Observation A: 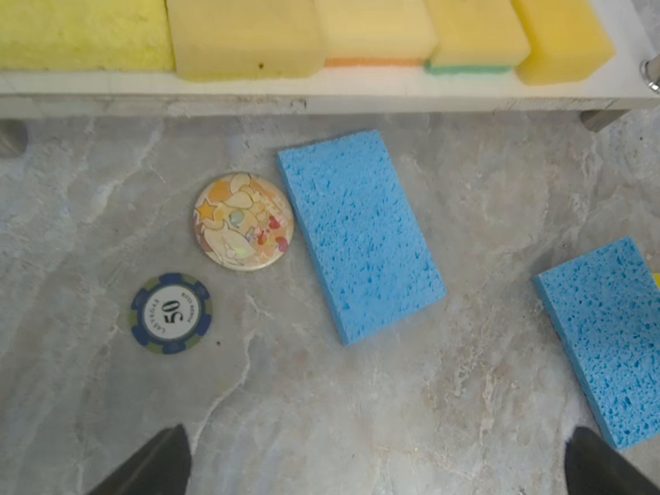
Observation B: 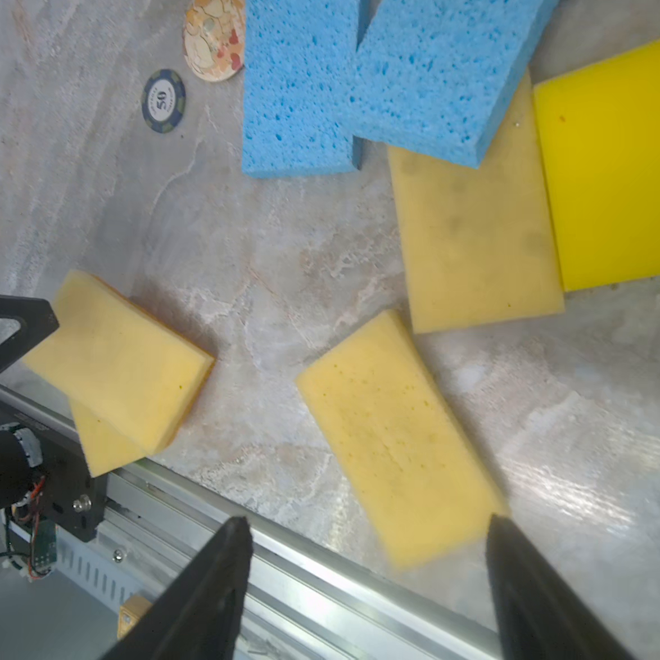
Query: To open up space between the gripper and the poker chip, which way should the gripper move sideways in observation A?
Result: right
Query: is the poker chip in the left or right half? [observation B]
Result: left
